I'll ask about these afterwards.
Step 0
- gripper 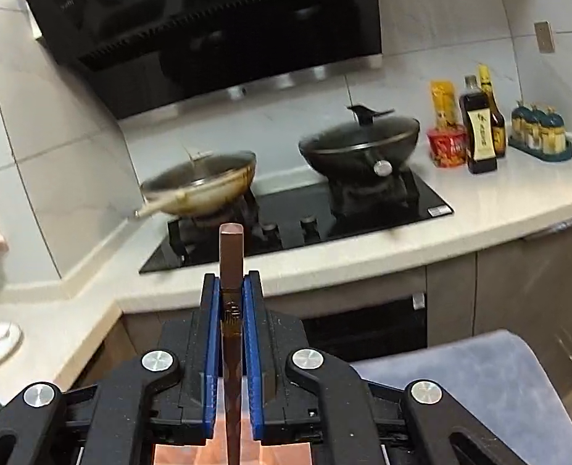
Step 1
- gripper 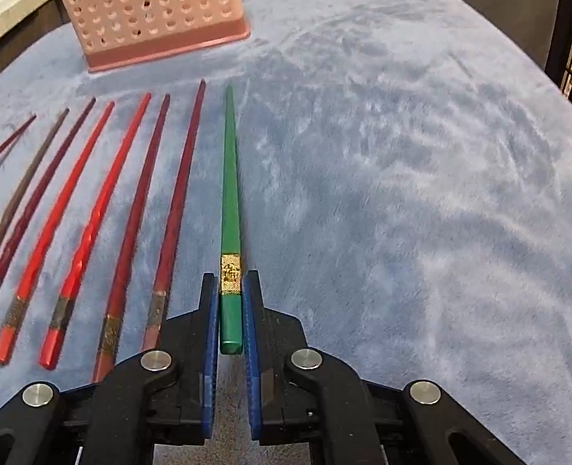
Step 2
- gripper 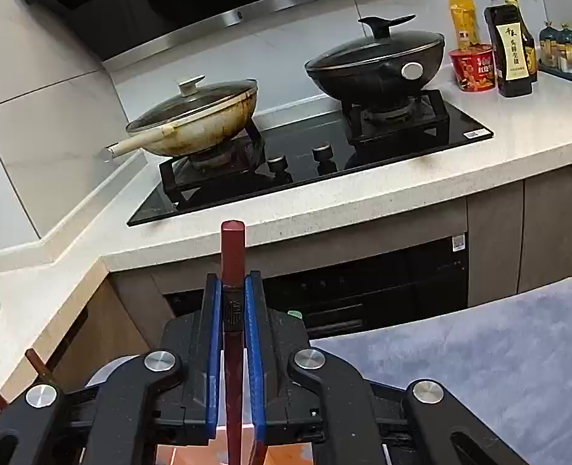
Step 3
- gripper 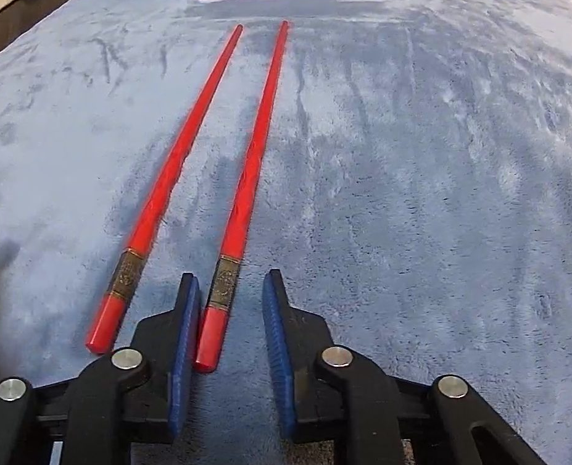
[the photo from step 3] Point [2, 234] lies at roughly 14.5 centimetres from the camera.
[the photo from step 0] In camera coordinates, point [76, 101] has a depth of 95.5 centimetres.
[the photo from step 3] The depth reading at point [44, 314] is 12.2 centimetres.
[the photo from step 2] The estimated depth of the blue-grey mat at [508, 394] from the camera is 29.7 centimetres.
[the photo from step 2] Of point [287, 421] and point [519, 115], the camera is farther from point [519, 115].
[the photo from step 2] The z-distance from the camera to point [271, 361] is 8.4 centimetres.
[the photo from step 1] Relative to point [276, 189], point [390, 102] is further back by 4.3 centimetres.
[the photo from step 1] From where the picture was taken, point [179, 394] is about 7.3 centimetres away.
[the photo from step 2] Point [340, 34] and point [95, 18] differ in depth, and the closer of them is point [95, 18].
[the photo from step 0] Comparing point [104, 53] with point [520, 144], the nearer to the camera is point [104, 53].
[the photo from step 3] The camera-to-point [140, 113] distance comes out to 19.3 centimetres.
